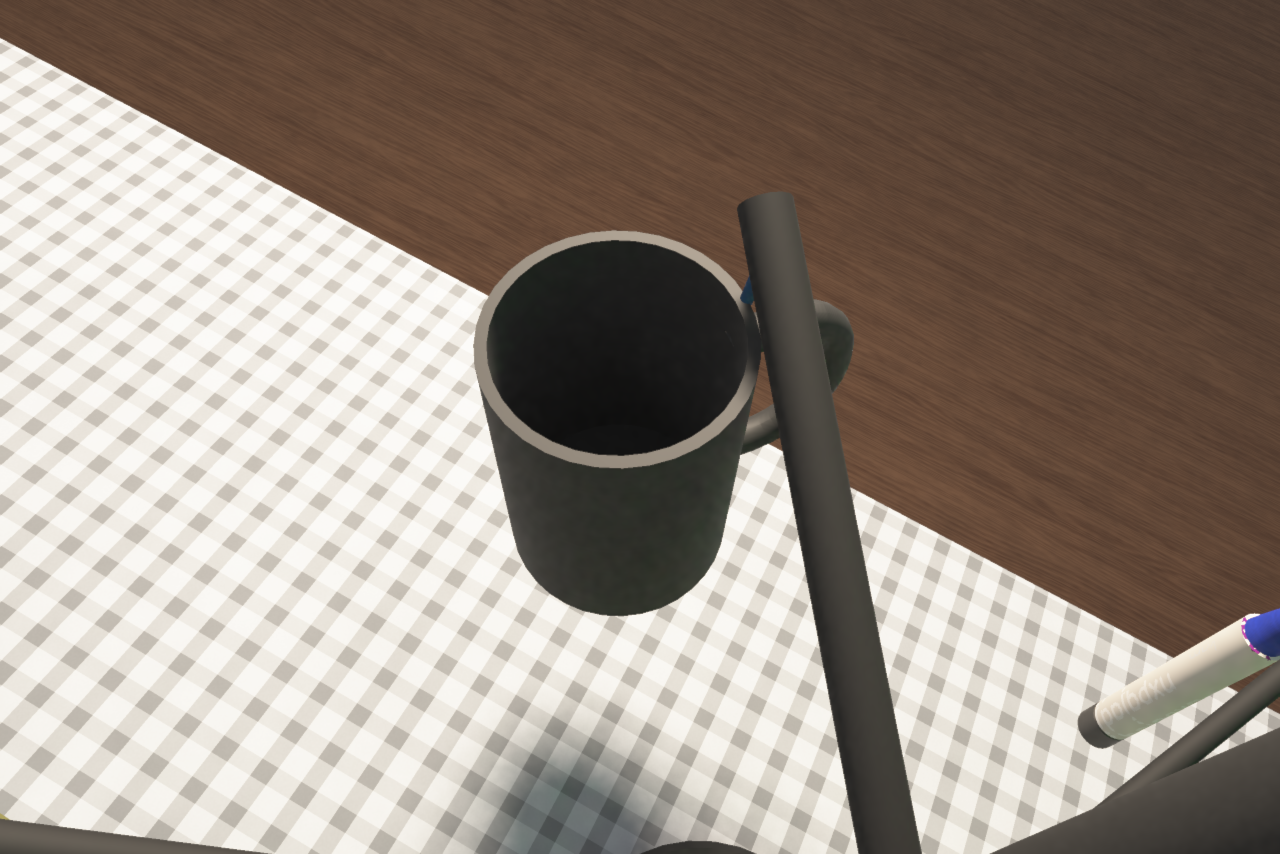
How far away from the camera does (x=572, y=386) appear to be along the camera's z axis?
11.67 inches

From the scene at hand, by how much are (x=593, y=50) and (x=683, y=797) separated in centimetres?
186.8

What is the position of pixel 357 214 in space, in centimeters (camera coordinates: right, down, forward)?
(-46.4, -34.9, 164.6)

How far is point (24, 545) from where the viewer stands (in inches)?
15.12

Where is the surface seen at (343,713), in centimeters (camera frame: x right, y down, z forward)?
(-11.0, 10.7, 37.3)

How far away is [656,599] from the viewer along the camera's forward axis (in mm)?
288

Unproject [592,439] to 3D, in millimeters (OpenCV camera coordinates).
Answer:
(-15, 4, 320)

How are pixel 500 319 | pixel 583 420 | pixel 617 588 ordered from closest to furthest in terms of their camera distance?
pixel 500 319 < pixel 617 588 < pixel 583 420

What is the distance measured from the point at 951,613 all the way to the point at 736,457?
9.66 inches

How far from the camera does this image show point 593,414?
0.315 m

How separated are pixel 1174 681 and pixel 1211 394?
1.748 m

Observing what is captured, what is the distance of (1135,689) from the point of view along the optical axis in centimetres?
32.0

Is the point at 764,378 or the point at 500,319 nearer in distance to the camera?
the point at 500,319

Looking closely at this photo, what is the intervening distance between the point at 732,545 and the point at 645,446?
0.142 meters

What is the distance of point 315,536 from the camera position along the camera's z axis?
1.344 ft

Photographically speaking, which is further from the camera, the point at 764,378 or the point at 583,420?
the point at 764,378

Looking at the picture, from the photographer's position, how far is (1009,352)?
1769mm

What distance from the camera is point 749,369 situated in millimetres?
227

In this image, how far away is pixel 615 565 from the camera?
10.27 inches

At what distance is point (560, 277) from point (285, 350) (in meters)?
0.250

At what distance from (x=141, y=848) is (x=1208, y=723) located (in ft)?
0.654

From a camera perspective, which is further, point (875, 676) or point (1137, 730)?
point (1137, 730)

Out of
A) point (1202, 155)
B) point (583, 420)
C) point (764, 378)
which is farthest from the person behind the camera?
point (1202, 155)
